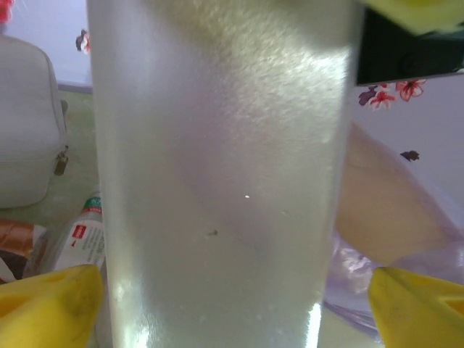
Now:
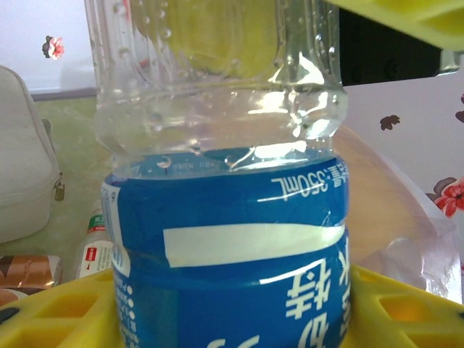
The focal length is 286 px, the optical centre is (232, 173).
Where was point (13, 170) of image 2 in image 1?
[20, 132]
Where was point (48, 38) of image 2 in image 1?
[83, 31]
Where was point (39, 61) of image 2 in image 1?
[71, 52]
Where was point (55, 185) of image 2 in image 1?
[58, 155]
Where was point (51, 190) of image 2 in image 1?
[54, 160]
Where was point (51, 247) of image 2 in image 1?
[40, 224]
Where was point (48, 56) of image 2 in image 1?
[79, 50]
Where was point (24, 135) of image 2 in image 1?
[39, 105]
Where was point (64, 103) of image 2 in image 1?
[86, 96]
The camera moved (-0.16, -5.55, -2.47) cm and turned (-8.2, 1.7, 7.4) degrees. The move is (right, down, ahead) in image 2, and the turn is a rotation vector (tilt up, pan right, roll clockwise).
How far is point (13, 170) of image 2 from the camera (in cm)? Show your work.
Match in image 1: (20, 132)
Lens distortion: small
Corrected for the turn = (20, 132) rotated by (8.2, -1.7, -7.4) degrees = (-5, 118)
Disparity in y = 118 - 170 = -52 px
Pixels from centre = 118 - 173 = -55 px
Depth = (focal length * move down - pixels from centre * move ahead) / disparity = (286 * (-5.55) - (-55) * (-2.47)) / (-52) = (-1587.3 - 135.85) / (-52) = -1723.15 / (-52) = 33.1 cm
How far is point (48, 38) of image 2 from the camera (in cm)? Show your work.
Match in image 1: (83, 31)
Lens distortion: small
Corrected for the turn = (83, 31) rotated by (8.2, -1.7, -7.4) degrees = (37, -3)
Disparity in y = -3 - 38 = -41 px
Pixels from centre = -3 - 173 = -176 px
Depth = (focal length * move down - pixels from centre * move ahead) / disparity = (286 * (-5.55) - (-176) * (-2.47)) / (-41) = (-1587.3 - 434.72) / (-41) = -2022.02 / (-41) = 49.3 cm
